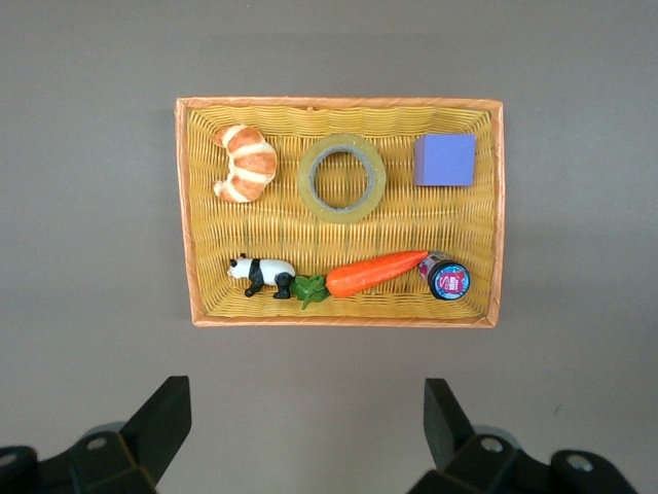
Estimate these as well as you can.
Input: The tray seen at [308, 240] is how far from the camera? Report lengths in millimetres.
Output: Looking through the camera, the tray seen at [308, 240] is about 555 mm away.
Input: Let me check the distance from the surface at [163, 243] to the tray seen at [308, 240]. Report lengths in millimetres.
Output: Measured point to point, the surface at [163, 243] and the tray seen at [308, 240] are 204 mm apart.
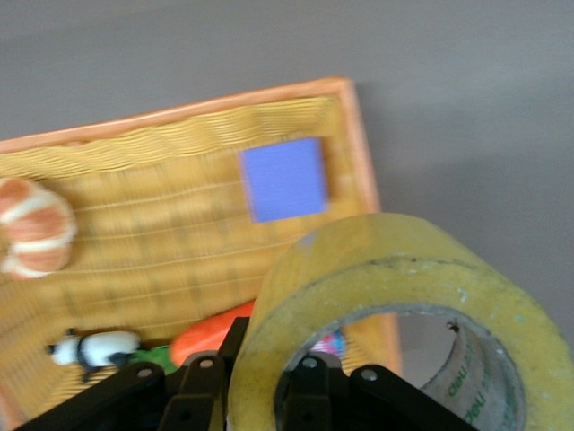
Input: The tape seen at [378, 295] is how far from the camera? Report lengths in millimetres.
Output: Looking through the camera, the tape seen at [378, 295] is about 96 mm away.
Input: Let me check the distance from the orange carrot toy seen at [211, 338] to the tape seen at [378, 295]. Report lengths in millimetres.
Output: Measured point to point, the orange carrot toy seen at [211, 338] and the tape seen at [378, 295] are 293 mm apart.
